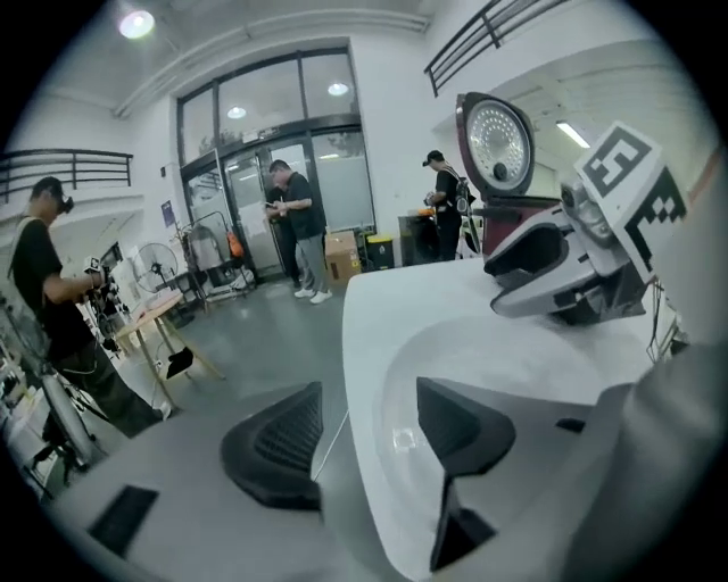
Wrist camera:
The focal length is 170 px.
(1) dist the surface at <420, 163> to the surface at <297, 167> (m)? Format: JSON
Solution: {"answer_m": 2.108}
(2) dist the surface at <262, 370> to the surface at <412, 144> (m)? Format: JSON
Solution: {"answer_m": 3.717}
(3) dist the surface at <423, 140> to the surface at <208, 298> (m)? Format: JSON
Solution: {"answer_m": 4.943}
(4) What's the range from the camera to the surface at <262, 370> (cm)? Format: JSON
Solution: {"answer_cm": 123.5}
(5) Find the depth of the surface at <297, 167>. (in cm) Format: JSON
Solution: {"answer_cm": 244.5}
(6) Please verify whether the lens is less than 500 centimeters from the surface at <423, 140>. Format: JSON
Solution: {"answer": true}
